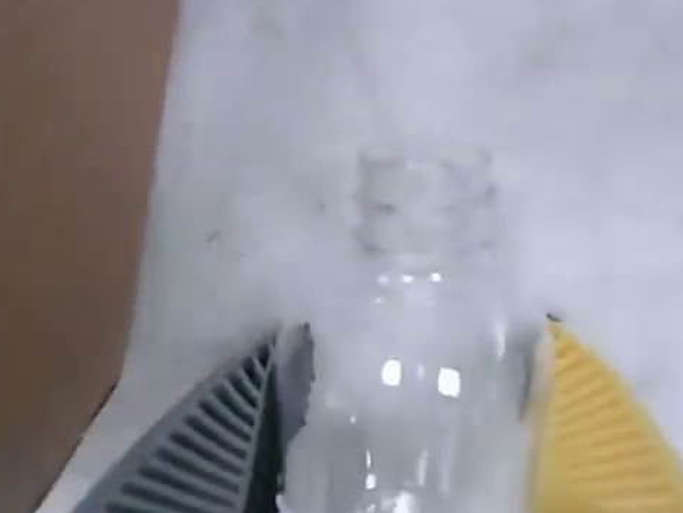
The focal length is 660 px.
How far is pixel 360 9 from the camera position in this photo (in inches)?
4.35

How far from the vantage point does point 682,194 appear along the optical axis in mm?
116

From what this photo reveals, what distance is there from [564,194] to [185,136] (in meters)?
0.07

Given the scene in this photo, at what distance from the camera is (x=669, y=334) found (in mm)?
126

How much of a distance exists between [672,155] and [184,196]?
3.54 inches

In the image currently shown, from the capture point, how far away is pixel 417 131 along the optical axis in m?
0.12

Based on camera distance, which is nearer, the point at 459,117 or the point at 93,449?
the point at 459,117

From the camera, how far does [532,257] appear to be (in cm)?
12.3

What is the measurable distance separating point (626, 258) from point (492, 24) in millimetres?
50

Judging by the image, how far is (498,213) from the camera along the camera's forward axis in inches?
4.70

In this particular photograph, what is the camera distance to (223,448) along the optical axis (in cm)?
9.6

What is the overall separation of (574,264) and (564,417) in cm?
3.5

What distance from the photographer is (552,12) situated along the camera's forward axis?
107 millimetres

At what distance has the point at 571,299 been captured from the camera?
125 millimetres

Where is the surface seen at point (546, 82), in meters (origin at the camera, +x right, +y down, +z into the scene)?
(0.036, -0.030, 0.111)

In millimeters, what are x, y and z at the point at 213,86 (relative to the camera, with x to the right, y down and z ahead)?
(-23, -30, 119)

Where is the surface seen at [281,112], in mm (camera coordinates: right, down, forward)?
(-11, -26, 119)

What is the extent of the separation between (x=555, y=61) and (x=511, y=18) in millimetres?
11

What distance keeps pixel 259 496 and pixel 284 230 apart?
0.05m

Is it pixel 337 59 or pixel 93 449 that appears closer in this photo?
pixel 337 59
